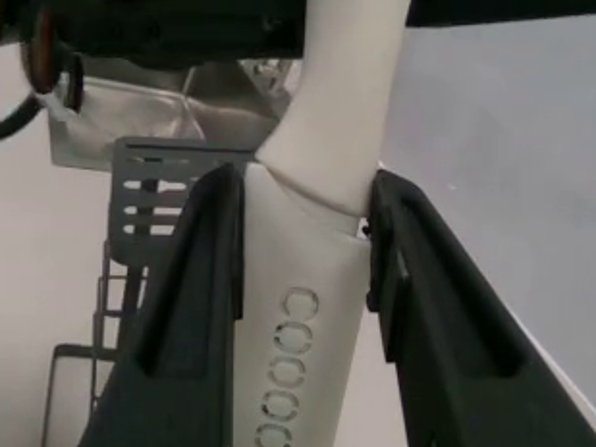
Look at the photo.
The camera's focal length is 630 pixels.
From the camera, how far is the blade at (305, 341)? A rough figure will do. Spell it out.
twelve centimetres
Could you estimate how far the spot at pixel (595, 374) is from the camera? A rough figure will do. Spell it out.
sixty-one centimetres
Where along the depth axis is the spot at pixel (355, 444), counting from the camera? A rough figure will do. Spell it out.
forty-six centimetres
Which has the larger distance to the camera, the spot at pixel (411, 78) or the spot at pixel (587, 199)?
the spot at pixel (411, 78)
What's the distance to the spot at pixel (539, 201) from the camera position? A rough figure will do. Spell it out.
seventy-six centimetres
